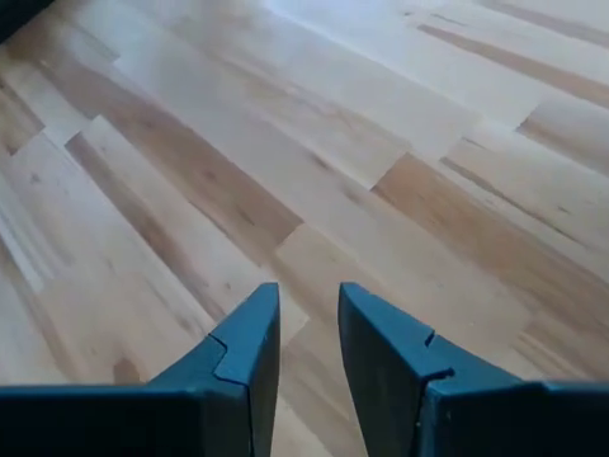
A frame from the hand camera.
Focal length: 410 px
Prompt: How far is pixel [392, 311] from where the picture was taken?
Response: 3.4 in

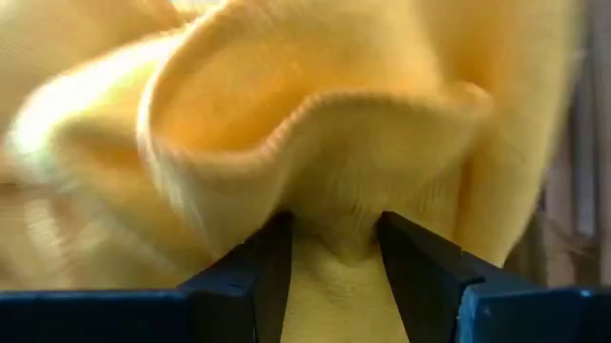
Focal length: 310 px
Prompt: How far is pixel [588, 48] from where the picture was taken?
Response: 7.6 in

